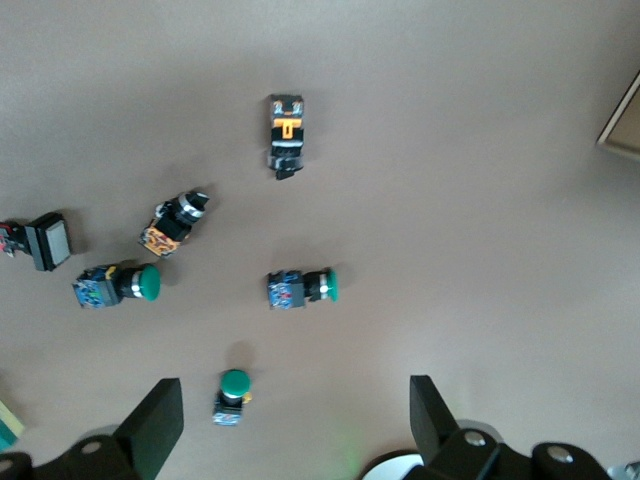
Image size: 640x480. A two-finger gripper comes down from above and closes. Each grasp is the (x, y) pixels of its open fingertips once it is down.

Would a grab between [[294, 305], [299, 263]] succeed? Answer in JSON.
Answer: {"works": true}

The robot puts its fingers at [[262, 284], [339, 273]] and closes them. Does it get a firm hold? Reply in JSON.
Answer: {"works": true}

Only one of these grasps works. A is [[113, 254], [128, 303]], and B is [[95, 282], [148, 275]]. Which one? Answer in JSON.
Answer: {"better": "A", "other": "too_narrow"}

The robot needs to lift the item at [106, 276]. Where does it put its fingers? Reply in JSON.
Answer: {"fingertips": [[113, 256], [129, 299]]}

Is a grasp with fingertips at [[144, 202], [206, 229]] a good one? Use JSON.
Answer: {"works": true}

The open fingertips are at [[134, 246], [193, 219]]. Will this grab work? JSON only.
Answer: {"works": false, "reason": "finger_hits_object"}

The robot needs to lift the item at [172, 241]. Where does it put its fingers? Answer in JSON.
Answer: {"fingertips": [[147, 201], [201, 232]]}

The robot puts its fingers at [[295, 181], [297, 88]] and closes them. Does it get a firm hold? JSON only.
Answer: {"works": true}

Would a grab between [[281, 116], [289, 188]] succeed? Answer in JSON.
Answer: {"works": false, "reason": "finger_hits_object"}

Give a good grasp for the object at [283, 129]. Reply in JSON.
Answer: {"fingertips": [[259, 137], [312, 136]]}

